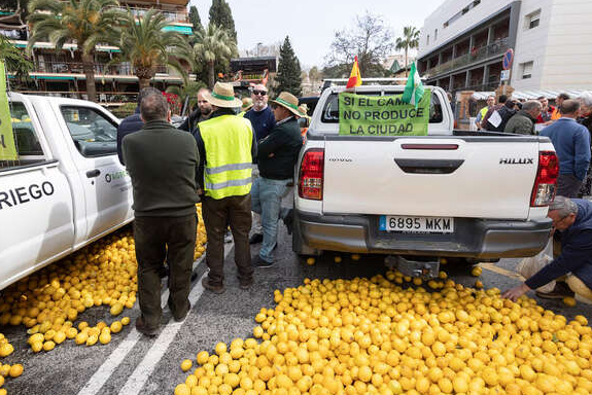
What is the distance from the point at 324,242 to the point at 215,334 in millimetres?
1314

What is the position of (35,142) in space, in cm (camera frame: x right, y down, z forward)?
(-275, -58, 334)

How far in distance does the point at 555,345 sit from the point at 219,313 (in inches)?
113

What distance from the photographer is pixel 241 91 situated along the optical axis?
83.5 ft

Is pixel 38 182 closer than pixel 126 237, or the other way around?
pixel 38 182

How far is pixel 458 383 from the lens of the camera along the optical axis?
2.39 m

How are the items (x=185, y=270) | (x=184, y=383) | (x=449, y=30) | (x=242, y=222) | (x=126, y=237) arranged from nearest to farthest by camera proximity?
(x=184, y=383) → (x=185, y=270) → (x=242, y=222) → (x=126, y=237) → (x=449, y=30)

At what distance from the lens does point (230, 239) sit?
5499 millimetres

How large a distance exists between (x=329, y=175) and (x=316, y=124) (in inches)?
92.2

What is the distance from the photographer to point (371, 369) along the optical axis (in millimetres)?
2589

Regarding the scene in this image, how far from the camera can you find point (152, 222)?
287cm

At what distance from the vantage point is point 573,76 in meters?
28.9

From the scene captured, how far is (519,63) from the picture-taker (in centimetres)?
3230

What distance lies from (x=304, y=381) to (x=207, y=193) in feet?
6.65

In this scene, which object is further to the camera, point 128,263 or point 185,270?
point 128,263

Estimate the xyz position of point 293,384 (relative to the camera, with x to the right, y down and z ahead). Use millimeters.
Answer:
(-25, 1325, 2464)

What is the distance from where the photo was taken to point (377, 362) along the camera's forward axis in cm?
261

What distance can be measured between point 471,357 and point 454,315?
60cm

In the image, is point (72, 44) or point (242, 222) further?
point (72, 44)

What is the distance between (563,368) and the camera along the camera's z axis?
2653 millimetres

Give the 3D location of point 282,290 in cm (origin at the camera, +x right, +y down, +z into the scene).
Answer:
(-17, 107, 396)

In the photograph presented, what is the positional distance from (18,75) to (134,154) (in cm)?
2919

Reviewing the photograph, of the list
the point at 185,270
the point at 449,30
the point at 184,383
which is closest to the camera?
the point at 184,383
